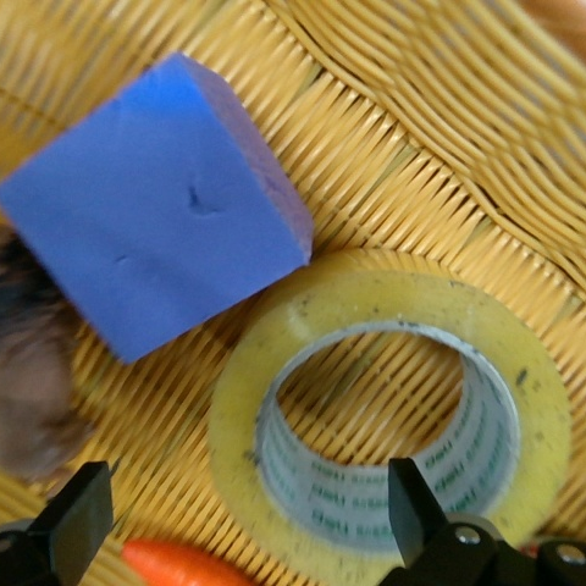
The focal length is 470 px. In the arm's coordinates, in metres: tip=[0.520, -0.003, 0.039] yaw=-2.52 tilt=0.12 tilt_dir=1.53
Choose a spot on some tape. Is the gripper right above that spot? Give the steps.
Tape: at (316, 512)
Spot straight below the gripper: (251, 466)
Error right in the image ≈ 0.023 m
Error up in the image ≈ -0.020 m
Image right, in the arm's axes = (cos(yaw), sin(yaw)) = (cos(-2.52), sin(-2.52)) = (-0.813, -0.582)
Image up, in the arm's axes = (-sin(yaw), cos(yaw)) = (0.582, -0.813)
Move = error right × image right + error up × image up = 0.023 × (-0.813, -0.582) + (-0.020) × (0.582, -0.813) = (-0.030, 0.003) m
Goal = tip + move = (0.520, -0.003) + (-0.030, 0.003) = (0.490, 0.000) m
Distance to move = √((-0.030)² + 0.003²) = 0.030 m
Lined up (within 0.02 m)? 0.030 ≥ 0.02, so no
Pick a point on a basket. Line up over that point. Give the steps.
Basket: at (438, 133)
Spot straight below the gripper: (251, 466)
Error right in the image ≈ 0.063 m
Error up in the image ≈ 0.111 m
Image right, in the arm's axes = (cos(yaw), sin(yaw)) = (cos(-2.52), sin(-2.52)) = (-0.813, -0.582)
Image up, in the arm's axes = (-sin(yaw), cos(yaw)) = (0.582, -0.813)
Move = error right × image right + error up × image up = 0.063 × (-0.813, -0.582) + 0.111 × (0.582, -0.813) = (0.013, -0.127) m
Goal = tip + move = (0.520, -0.003) + (0.013, -0.127) = (0.533, -0.130) m
Distance to move = √(0.013² + (-0.127)²) = 0.128 m
Already lined up (within 0.02 m)? 0.128 ≥ 0.02, so no
